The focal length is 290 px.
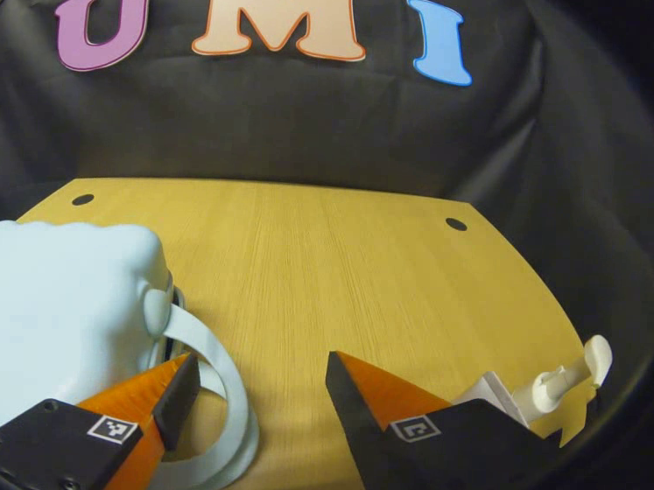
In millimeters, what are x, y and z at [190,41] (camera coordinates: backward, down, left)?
(-356, -456, 229)

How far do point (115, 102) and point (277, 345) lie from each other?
2.052 feet

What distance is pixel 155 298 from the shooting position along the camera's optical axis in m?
0.140

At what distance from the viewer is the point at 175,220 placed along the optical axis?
431 millimetres

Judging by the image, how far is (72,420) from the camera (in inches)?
1.73

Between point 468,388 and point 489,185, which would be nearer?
point 468,388

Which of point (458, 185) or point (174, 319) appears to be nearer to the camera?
point (174, 319)

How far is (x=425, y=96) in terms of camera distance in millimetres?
533

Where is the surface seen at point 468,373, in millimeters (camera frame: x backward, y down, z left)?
(-281, 173, -186)

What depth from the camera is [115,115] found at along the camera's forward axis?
41.8cm

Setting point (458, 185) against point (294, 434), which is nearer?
point (294, 434)

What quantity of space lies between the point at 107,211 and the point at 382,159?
614mm

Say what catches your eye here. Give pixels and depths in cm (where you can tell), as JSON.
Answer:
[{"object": "wooden table", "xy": [315, 273], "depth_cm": 38.8}, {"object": "pale blue suitcase", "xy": [30, 334]}, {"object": "white pump bottle", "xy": [555, 388]}]

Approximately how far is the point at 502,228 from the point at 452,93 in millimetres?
442

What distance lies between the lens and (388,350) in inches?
11.76

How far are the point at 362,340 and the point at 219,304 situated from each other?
17.5 cm

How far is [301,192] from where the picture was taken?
59.6 cm

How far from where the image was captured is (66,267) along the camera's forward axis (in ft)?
0.367
